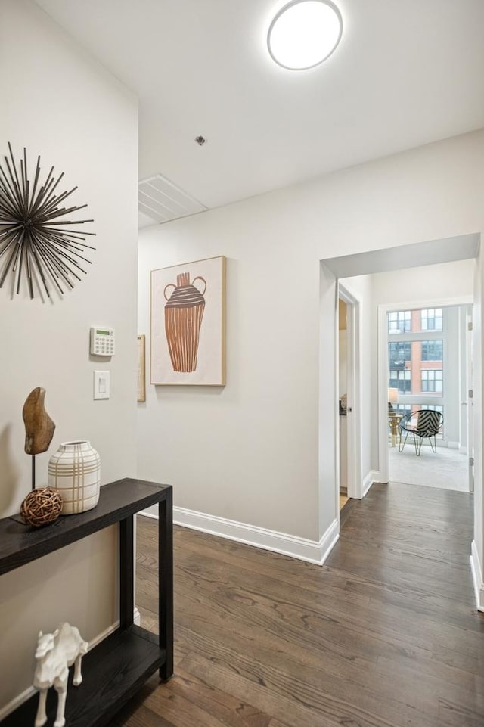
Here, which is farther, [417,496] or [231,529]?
[417,496]

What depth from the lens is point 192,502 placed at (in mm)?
2953

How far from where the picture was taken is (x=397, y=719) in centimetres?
131

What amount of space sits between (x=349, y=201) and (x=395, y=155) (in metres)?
0.36

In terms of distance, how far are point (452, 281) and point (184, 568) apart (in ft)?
13.0

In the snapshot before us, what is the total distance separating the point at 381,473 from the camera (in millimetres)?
4273

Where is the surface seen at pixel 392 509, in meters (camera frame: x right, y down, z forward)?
(1.45, 1.41, 3.40)

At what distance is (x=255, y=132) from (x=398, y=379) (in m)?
7.12

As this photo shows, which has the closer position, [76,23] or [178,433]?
[76,23]

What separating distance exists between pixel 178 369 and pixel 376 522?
7.17ft

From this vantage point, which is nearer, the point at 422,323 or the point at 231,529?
the point at 231,529

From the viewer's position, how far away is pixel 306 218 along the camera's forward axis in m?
2.51

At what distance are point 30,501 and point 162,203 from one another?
2463 mm

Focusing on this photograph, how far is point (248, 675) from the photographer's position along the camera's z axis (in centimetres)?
150

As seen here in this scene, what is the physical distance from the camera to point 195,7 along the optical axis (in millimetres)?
1350

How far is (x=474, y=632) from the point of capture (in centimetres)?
176

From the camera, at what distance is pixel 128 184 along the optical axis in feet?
5.65

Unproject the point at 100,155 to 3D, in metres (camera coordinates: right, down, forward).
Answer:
(-0.64, -0.93, 1.58)

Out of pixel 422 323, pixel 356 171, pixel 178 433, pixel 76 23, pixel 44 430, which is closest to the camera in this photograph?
pixel 44 430

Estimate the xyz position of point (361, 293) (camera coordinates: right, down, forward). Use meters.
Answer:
(1.34, -0.79, 3.95)

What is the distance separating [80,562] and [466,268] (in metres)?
4.49

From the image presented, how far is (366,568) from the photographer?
2342 millimetres

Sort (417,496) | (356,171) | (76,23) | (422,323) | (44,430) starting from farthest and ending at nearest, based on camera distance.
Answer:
(422,323), (417,496), (356,171), (76,23), (44,430)
